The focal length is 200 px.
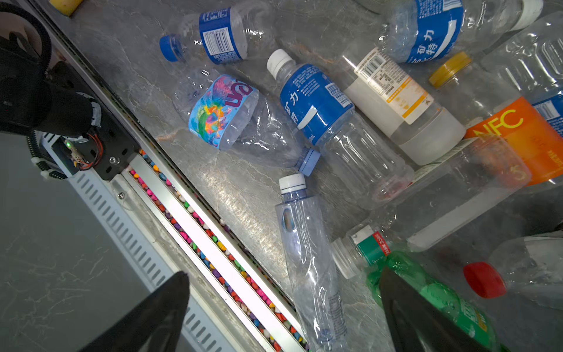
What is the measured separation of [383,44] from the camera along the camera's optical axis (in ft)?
0.809

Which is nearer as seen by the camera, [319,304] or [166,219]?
[319,304]

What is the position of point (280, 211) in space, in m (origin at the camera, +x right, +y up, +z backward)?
(-0.005, -0.047, -0.232)

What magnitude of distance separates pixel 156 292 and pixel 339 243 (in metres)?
0.192

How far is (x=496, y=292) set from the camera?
0.670ft

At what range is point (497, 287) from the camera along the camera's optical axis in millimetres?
204

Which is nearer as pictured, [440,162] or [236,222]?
[440,162]

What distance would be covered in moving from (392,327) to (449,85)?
25.8 centimetres

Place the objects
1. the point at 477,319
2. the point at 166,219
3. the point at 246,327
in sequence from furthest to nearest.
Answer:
the point at 166,219 > the point at 246,327 > the point at 477,319

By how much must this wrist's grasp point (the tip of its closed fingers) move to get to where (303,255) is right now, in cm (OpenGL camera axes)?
(2.2, -3.9, -12.3)

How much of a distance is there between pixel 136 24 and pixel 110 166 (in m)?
0.219

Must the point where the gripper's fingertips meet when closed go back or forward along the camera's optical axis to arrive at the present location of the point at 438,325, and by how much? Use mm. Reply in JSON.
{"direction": "back", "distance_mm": 34}

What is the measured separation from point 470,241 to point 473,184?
9.2 centimetres

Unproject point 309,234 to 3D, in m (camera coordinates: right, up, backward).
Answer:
(0.028, -0.068, -0.220)

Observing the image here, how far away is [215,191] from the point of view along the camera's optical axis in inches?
11.27

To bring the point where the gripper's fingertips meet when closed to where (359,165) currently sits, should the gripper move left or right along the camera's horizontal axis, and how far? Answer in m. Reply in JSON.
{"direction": "right", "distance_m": 0.080}

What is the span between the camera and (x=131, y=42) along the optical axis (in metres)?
0.320

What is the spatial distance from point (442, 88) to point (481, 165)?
0.095 meters

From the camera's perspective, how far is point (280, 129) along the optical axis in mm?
237

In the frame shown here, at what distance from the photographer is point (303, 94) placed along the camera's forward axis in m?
0.216

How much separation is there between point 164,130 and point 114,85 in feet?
0.381

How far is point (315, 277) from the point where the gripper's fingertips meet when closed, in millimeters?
138

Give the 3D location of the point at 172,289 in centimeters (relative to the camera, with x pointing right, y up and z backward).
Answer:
(-5.1, -5.1, -8.9)

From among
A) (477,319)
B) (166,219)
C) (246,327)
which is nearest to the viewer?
(477,319)

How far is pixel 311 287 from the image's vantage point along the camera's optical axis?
21.4 cm

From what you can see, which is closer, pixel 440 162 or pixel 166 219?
pixel 440 162

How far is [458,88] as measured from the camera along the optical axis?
224mm
